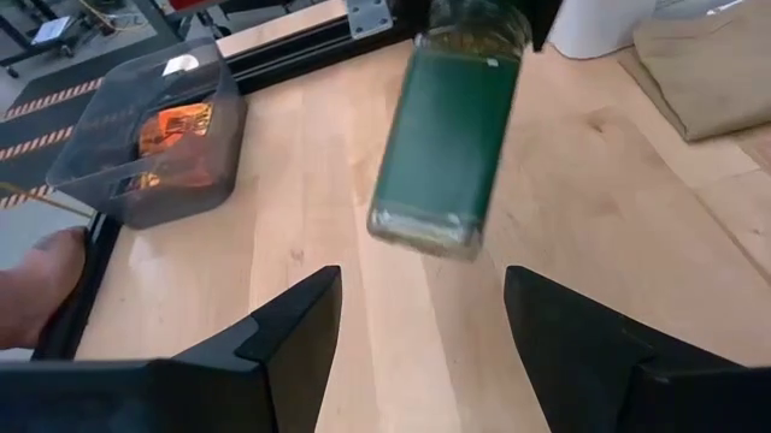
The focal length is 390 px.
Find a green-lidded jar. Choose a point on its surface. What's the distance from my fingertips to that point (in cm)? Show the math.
Where the fingertips would meet: at (424, 288), depth ≈ 11.0 cm
Green-lidded jar: at (451, 119), depth ≈ 14.0 cm
Ahead = object depth - fingertip depth = 14.0 - 11.0 = 3.0 cm
Right of the fingertips ≈ 1.2 cm
Down from the fingertips ≈ -5.5 cm
Straight-line distance = √(ahead² + right² + down²) = √(3.0² + 1.2² + (-5.5)²) = 6.4 cm
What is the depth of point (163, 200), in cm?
36.6
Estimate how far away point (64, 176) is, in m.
0.351
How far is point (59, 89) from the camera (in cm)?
295.4
